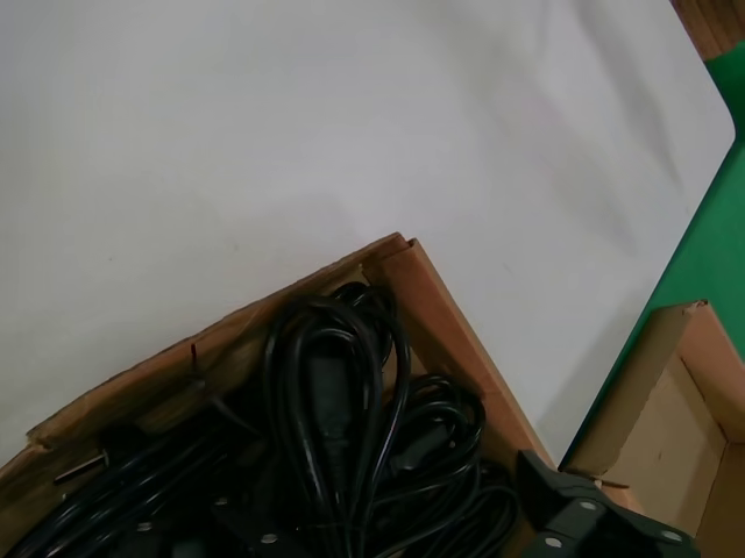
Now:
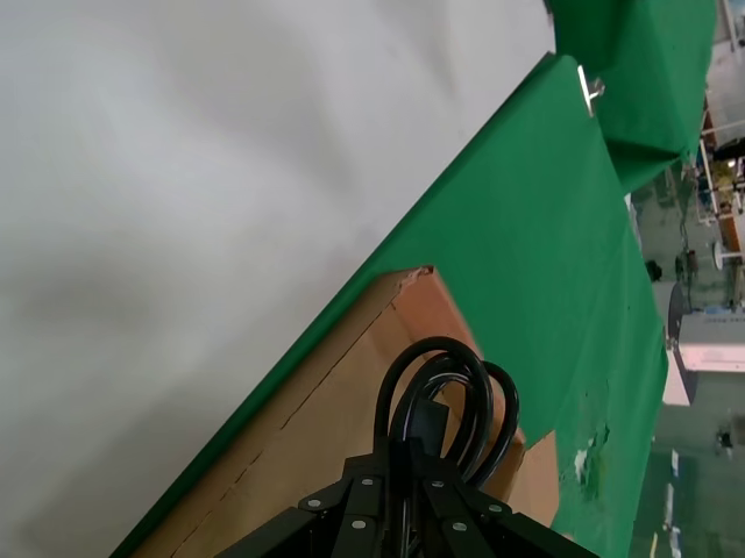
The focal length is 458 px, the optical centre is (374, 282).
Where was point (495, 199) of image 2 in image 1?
[716, 258]
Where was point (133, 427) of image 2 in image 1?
[565, 382]
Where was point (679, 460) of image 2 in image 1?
out of view
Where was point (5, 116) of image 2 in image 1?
[511, 218]
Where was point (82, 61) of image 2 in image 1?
[528, 188]
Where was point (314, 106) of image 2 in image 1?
[612, 201]
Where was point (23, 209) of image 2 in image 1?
[520, 262]
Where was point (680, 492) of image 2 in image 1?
out of view
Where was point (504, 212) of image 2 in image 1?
[724, 268]
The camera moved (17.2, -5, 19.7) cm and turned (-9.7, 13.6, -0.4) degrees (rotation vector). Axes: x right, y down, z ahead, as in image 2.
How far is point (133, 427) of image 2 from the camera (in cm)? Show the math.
Same point in image 1: (565, 382)
Lens distortion: small
Corrected for the turn = (565, 382) rotated by (9.7, -13.6, 0.4) degrees = (444, 300)
Disparity in x = 444 - 133 = 311 px
Pixels from centre = 444 - 374 = 70 px
Depth = (focal length · move right - pixels from centre · move ahead) / disparity = (458 · 17.2 - 70 · 19.7) / 311 = (7877.6 - 1379) / 311 = 6498.6 / 311 = 20.9 cm
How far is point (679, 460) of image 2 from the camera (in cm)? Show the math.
Same point in image 1: out of view, so can't triangulate
Estimated depth ≈ 349.0 cm
